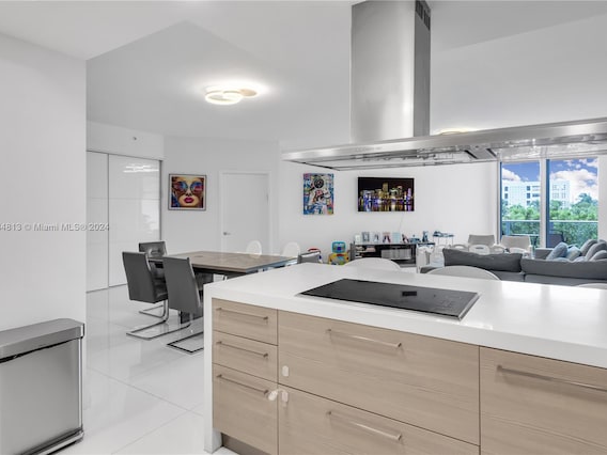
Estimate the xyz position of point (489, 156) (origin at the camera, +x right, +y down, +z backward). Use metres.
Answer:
(0.88, -0.33, -1.73)

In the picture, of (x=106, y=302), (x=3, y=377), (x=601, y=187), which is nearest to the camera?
(x=3, y=377)

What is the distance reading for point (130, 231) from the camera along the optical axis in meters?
6.10

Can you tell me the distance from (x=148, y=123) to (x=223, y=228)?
2143 millimetres

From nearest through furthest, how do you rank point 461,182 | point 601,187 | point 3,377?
point 3,377
point 601,187
point 461,182

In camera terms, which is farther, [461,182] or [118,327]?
[461,182]

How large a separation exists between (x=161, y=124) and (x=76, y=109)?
3.70 meters

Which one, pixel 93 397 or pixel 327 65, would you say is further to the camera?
pixel 327 65

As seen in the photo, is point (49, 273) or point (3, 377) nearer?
point (3, 377)

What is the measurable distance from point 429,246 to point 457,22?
6256 mm

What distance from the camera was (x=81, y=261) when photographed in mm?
2308

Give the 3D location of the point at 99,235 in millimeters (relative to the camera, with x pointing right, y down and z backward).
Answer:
(-3080, 122, -5733)

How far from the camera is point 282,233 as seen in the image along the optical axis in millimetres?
7492

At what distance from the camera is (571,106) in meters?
4.65

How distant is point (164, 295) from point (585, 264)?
12.9 feet

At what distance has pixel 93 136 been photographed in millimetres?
5565

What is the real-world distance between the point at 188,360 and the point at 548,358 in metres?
2.68

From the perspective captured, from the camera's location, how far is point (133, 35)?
82.1 inches

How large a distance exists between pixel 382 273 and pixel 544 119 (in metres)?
4.64

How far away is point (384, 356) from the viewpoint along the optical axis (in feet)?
4.36

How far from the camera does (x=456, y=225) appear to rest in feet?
27.9

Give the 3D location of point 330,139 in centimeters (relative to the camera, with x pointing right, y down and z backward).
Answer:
(51, -163, -686)

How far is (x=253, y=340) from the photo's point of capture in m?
1.66
